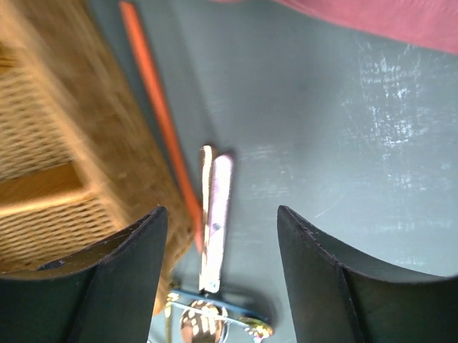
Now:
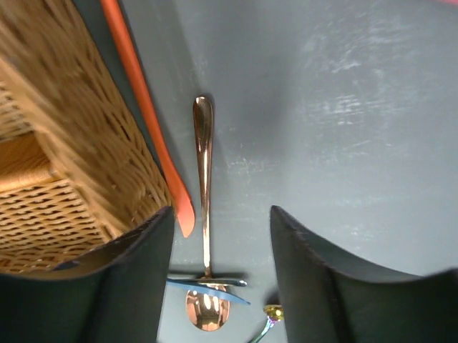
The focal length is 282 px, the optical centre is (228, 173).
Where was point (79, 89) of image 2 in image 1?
[115, 126]
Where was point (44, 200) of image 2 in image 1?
[87, 216]
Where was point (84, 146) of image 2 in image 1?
[114, 171]
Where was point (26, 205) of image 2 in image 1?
[73, 220]
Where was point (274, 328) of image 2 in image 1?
out of view
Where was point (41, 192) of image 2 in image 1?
[85, 209]
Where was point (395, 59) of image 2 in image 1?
[385, 97]
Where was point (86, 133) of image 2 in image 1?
[117, 161]
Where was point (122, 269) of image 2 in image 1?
on the gripper
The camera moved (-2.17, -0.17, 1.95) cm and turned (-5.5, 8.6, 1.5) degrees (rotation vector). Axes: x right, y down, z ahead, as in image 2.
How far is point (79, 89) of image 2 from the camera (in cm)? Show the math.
Same point in image 1: (115, 126)
Lens distortion: small
Without the rotation = (115, 126) rotated by (5.5, -8.6, -1.5) degrees = (57, 97)
Disparity in x = 57 - 79 = -22 px
Pixels from centre = 57 - 228 = -171 px
Depth = (focal length × move right - pixels from centre × move ahead) / disparity = (282 × (-2.17) - (-171) × 1.95) / (-22) = (-611.94 - (-333.45)) / (-22) = -278.49 / (-22) = 12.7 cm
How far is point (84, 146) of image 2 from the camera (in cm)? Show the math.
Same point in image 1: (114, 171)
Lens distortion: small
Without the rotation = (114, 171) rotated by (5.5, -8.6, -1.5) degrees = (60, 146)
Disparity in x = 60 - 84 = -24 px
Pixels from centre = 60 - 228 = -168 px
Depth = (focal length × move right - pixels from centre × move ahead) / disparity = (282 × (-2.17) - (-168) × 1.95) / (-24) = (-611.94 - (-327.6)) / (-24) = -284.34 / (-24) = 11.8 cm
